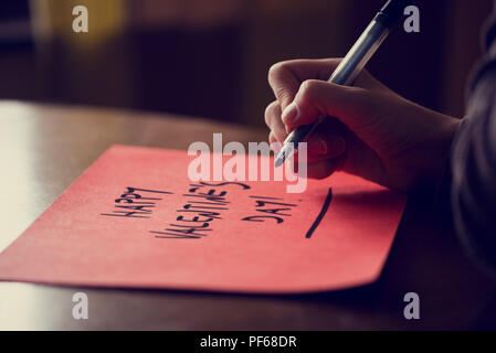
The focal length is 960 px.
### How wide does the hand have to open to take the pen barrel seen at [359, 54]?
About 1.2 cm.

### Along the viewing direction, how far away is the pen barrel seen at [359, 54]?
About 57.2 cm.

